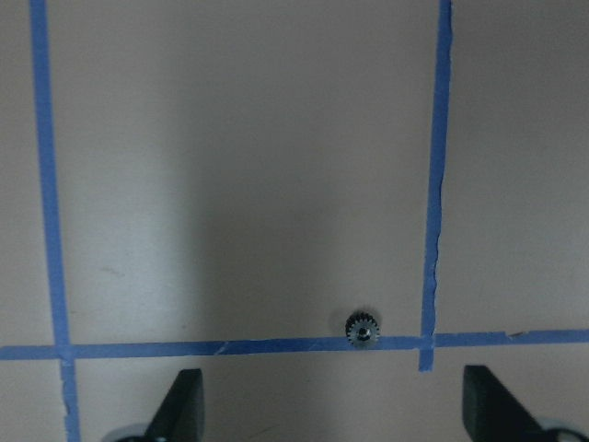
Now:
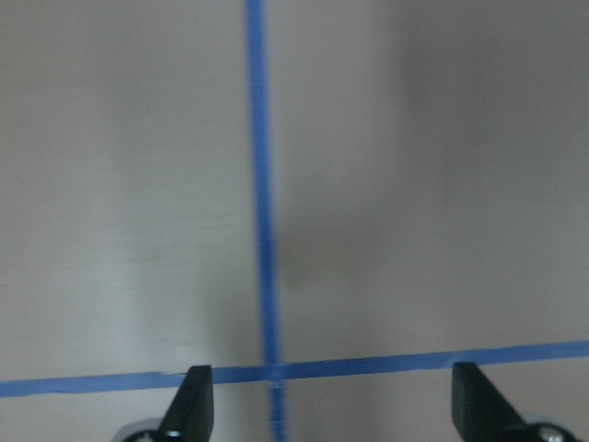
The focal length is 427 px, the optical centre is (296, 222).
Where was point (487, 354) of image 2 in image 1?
[328, 343]
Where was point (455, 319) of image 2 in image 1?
[297, 312]
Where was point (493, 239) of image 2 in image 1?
[330, 240]
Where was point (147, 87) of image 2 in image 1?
out of view
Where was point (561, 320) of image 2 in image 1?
[396, 313]
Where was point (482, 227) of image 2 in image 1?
[319, 229]
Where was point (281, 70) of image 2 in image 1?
[123, 83]
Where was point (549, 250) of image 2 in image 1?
[383, 249]
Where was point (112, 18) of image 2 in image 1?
out of view
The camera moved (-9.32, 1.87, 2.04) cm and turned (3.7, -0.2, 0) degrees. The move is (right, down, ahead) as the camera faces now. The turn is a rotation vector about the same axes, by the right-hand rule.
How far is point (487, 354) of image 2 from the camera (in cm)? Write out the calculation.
Match in image 1: (328, 343)
Lens distortion: small
With the camera's turn undone = (328, 343) rotated by (-3.7, 0.2, 0) degrees = (330, 373)
Disparity in x = 330 - 487 = -157 px
Pixels from centre = 330 - 296 = 34 px
Depth = (focal length * move right - pixels from centre * move ahead) / disparity = (427 * (-9.32) - 34 * 2.04) / (-157) = (-3979.64 - 69.36) / (-157) = -4049 / (-157) = 25.8 cm
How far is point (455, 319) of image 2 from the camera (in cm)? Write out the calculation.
Match in image 1: (297, 312)
Lens distortion: small
With the camera's turn undone = (297, 312) rotated by (-3.7, 0.2, 0) degrees = (299, 341)
Disparity in x = 299 - 455 = -156 px
Pixels from centre = 299 - 296 = 3 px
Depth = (focal length * move right - pixels from centre * move ahead) / disparity = (427 * (-9.32) - 3 * 2.04) / (-156) = (-3979.64 - 6.12) / (-156) = -3985.76 / (-156) = 25.5 cm
